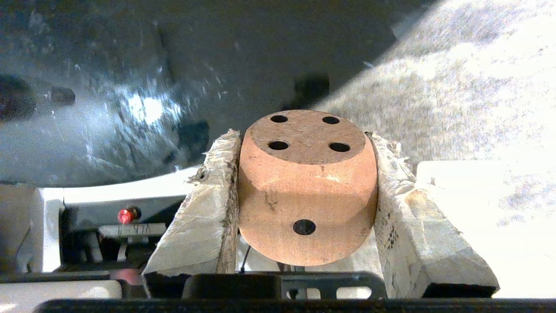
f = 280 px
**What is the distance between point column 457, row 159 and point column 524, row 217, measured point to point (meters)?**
~0.191 m

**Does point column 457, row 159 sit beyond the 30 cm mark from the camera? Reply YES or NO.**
YES

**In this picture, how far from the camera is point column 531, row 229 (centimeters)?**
It's about 60.1 cm away.

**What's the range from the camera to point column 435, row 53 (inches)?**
Estimated at 22.6 in.

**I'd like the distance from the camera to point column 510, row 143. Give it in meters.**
Approximately 0.578 m.

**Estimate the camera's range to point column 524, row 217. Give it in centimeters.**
It's about 60.0 cm away.

